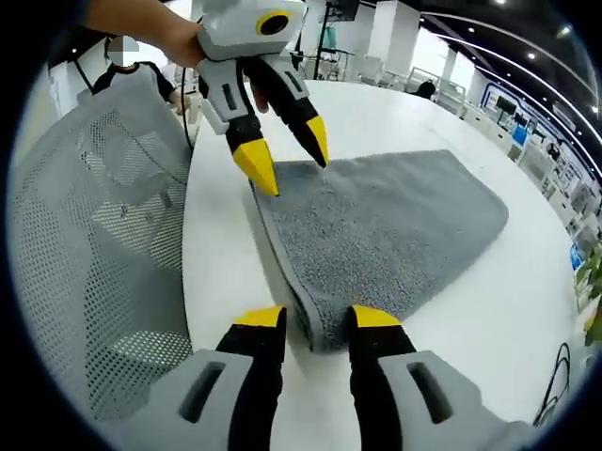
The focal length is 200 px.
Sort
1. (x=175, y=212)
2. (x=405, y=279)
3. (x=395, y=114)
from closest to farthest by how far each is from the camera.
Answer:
1. (x=405, y=279)
2. (x=175, y=212)
3. (x=395, y=114)

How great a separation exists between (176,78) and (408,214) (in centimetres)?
375.9

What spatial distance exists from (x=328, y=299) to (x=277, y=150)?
0.22 meters

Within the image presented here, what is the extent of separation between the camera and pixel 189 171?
0.23m

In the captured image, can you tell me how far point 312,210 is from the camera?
0.560 ft

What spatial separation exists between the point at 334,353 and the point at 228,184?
7.88 inches

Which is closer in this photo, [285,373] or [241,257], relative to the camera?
[285,373]

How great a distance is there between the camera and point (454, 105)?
6.169 ft

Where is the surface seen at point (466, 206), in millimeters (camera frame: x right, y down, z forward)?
(205, -18, 207)

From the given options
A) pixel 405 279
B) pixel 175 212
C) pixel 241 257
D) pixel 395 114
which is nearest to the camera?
pixel 405 279

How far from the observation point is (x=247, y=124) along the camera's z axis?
13.5 centimetres

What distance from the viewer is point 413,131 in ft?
1.35

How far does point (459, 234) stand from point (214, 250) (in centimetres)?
24.3

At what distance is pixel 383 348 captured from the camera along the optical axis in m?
0.07

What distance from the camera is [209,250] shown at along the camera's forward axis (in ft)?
0.51

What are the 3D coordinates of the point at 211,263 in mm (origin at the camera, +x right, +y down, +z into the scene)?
(-85, 37, 149)

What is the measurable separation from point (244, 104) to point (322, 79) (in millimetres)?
2386

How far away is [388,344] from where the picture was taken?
6.7 cm

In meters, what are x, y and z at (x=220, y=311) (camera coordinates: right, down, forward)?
(-0.067, 0.068, 0.125)

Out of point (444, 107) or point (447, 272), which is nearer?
point (447, 272)

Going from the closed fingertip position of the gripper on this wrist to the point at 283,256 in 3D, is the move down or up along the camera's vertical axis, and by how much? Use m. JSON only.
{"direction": "up", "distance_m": 0.029}

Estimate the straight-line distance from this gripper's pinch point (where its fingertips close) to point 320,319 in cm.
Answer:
2.0

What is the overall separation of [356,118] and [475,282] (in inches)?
15.28

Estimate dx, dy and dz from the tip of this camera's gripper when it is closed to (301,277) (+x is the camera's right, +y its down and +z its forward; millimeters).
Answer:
(-18, -17, 1)

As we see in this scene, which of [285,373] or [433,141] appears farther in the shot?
[433,141]

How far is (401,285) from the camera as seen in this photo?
0.13 meters

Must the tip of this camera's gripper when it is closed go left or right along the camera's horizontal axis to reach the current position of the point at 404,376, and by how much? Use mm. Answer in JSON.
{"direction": "right", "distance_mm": 19}
